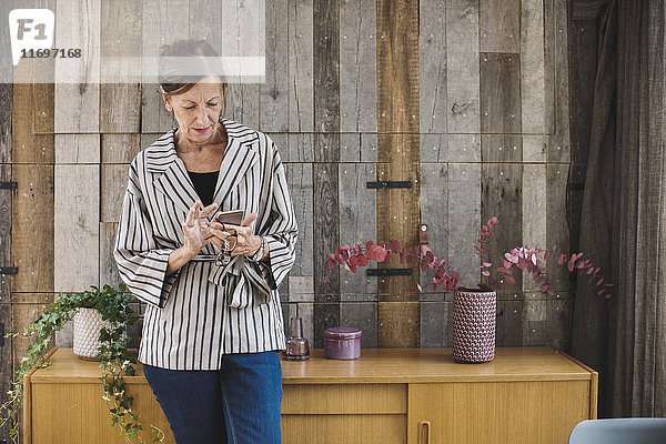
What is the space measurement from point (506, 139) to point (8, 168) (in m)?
2.06

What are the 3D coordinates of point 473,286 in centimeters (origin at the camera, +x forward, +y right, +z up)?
(275, 59, -27)

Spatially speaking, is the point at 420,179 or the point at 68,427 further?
the point at 420,179

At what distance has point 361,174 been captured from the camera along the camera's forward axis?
2723 millimetres

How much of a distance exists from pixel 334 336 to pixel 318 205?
1.81ft

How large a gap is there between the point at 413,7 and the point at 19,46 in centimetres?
163

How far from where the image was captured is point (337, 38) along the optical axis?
2.71m

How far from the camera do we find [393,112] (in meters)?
2.73

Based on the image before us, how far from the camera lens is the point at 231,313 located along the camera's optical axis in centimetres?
208

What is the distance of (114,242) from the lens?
2691 mm

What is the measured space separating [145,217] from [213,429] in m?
0.72

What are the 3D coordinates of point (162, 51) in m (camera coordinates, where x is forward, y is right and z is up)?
(2.55, -0.66, 0.66)

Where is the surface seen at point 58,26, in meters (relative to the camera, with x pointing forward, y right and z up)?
(2.67, -1.12, 0.80)

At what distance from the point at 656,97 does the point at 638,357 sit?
3.18ft

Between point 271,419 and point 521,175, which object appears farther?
point 521,175

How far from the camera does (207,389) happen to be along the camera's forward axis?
2027mm

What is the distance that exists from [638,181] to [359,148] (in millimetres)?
1089

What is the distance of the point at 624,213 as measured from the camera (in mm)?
2580

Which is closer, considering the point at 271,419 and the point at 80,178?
the point at 271,419

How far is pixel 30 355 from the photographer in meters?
2.38

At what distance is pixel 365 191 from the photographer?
272 centimetres
